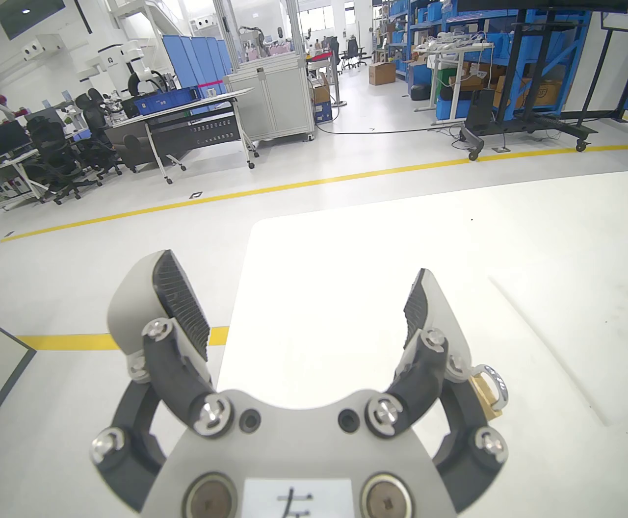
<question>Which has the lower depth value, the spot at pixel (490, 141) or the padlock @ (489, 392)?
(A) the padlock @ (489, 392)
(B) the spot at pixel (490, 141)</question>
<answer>(A) the padlock @ (489, 392)</answer>
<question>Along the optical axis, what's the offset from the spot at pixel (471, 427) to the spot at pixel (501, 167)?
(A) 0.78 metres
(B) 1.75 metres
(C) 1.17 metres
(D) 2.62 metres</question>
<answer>(B) 1.75 metres</answer>
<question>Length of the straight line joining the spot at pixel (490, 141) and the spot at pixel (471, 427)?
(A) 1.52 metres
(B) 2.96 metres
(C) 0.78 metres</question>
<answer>(B) 2.96 metres</answer>
